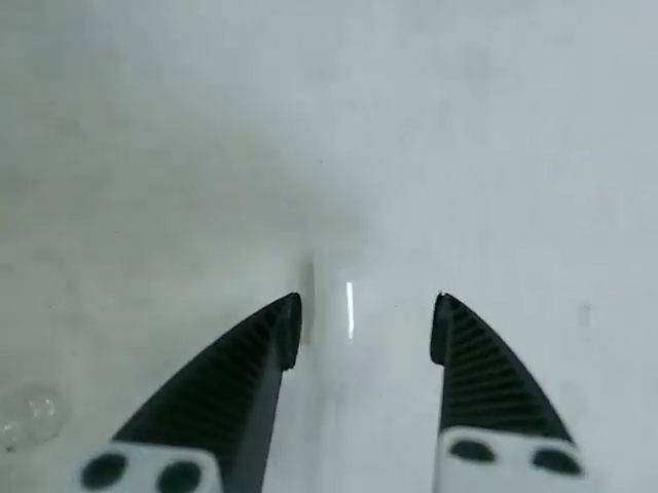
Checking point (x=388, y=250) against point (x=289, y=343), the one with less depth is point (x=289, y=343).
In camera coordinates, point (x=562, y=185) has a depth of 14.6 cm.
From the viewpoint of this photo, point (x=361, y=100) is 13.8 cm away.
